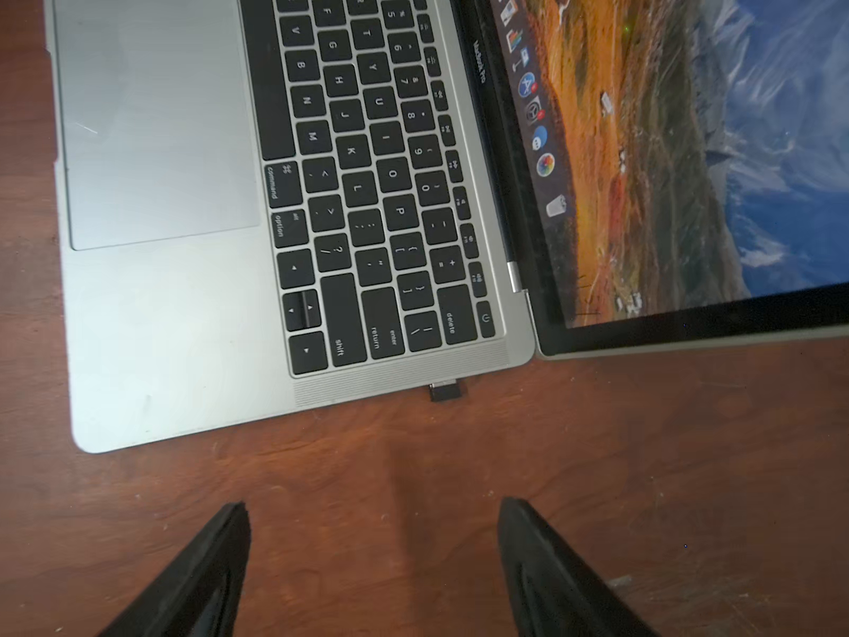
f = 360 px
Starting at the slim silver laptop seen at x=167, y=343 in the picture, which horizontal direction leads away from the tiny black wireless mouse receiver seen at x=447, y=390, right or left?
Left
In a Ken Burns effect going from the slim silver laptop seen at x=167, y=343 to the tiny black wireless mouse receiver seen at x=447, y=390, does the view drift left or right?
Right
